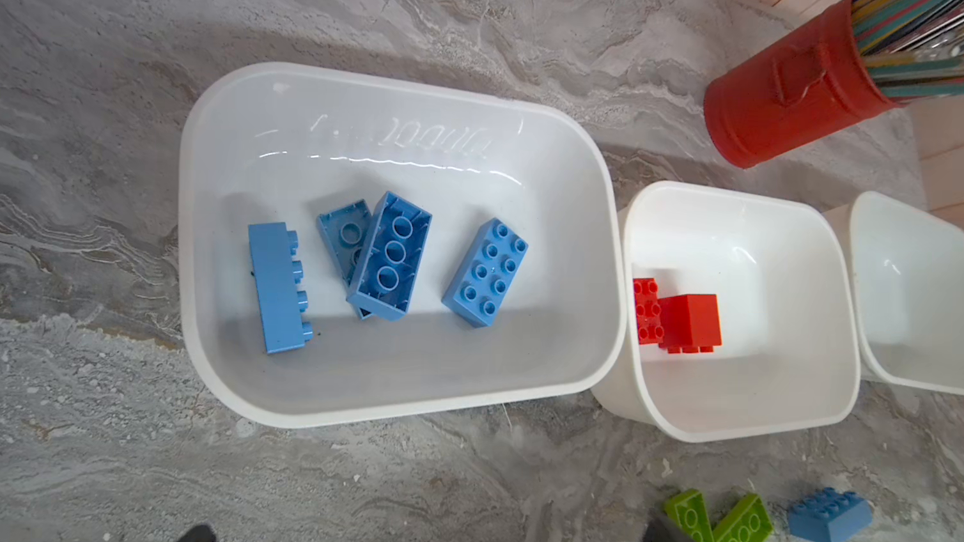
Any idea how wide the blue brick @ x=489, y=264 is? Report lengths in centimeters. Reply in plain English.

The blue brick @ x=489, y=264 is roughly 3.5 cm across.

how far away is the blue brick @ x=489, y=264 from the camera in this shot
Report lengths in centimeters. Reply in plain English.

Looking through the camera, the blue brick @ x=489, y=264 is about 28.2 cm away.

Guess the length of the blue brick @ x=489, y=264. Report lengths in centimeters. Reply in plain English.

Based on the photo, the length of the blue brick @ x=489, y=264 is estimated at 6.4 cm.

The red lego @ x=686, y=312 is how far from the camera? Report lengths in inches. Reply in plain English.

The camera sees the red lego @ x=686, y=312 at a depth of 12.9 in.

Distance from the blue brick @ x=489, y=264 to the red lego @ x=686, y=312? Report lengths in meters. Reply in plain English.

Between the red lego @ x=686, y=312 and the blue brick @ x=489, y=264, the distance is 0.166 m.

